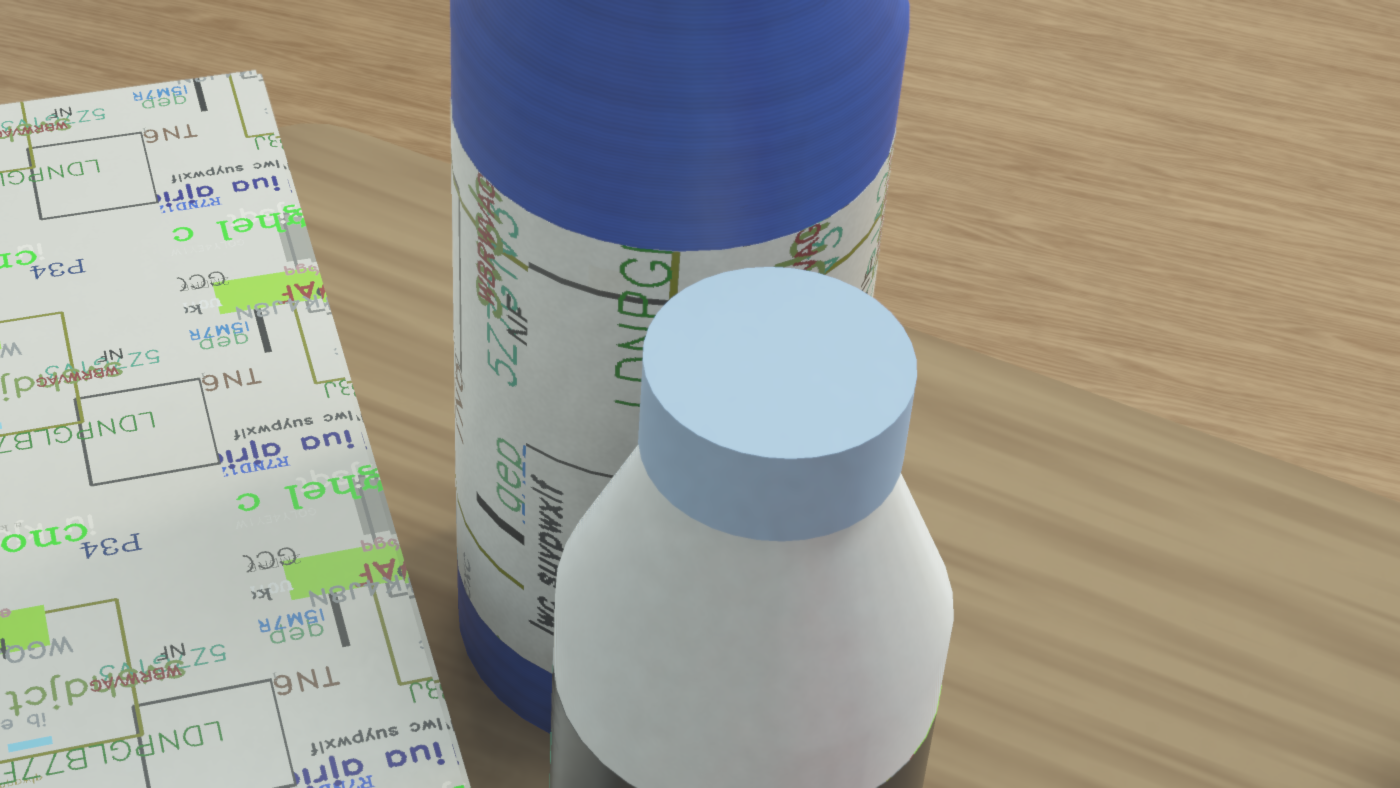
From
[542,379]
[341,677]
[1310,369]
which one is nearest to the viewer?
[542,379]

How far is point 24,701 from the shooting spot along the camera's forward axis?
1.228ft

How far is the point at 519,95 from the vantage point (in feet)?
1.073

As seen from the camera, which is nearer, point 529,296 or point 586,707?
point 586,707

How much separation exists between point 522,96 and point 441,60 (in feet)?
5.707

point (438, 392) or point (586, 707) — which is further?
point (438, 392)

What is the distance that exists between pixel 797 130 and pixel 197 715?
124 mm

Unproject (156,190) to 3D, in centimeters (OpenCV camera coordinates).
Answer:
(-9.3, -3.5, 45.4)

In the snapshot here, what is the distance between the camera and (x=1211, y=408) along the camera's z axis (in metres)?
1.816

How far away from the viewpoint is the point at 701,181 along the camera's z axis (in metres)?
0.327

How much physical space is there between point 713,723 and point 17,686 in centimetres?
12.6

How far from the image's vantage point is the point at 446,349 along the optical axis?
46.9 centimetres

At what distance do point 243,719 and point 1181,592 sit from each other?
15.9 cm

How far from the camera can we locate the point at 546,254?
1.120 ft

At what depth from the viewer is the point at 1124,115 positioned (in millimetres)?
2042

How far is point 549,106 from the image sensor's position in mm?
325

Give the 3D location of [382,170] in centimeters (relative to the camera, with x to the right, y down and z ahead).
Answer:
(-6.0, -4.3, 50.3)

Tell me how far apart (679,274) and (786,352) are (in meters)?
0.051

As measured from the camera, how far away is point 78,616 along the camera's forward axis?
38.6 centimetres

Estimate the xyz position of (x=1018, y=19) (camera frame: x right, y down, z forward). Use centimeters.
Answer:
(25.6, -30.1, 212.2)

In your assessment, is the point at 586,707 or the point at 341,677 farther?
the point at 341,677

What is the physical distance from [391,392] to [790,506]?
190mm

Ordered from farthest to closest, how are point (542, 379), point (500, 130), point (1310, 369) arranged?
point (1310, 369) → point (542, 379) → point (500, 130)
